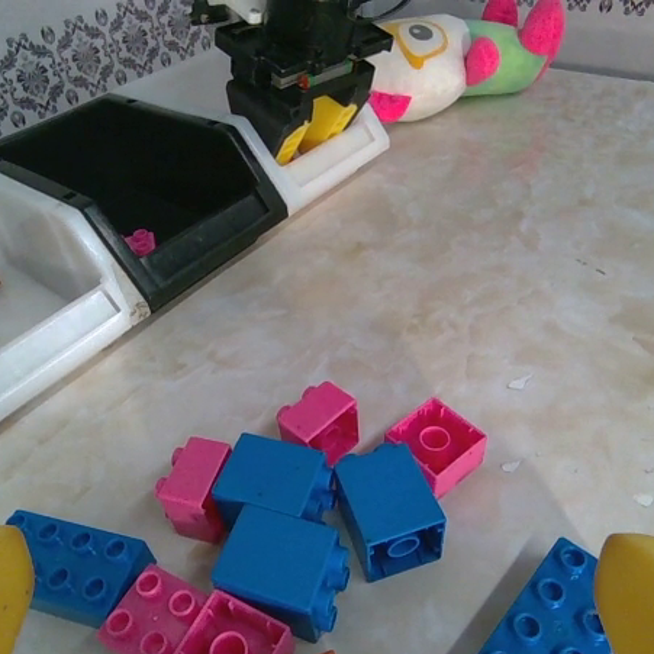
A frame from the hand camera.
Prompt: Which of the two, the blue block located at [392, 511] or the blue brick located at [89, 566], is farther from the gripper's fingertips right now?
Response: the blue brick

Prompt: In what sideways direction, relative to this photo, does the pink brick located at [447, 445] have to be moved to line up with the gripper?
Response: left

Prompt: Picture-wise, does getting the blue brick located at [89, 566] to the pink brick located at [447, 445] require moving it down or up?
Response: up

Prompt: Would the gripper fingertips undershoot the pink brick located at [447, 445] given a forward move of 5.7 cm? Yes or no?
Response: yes

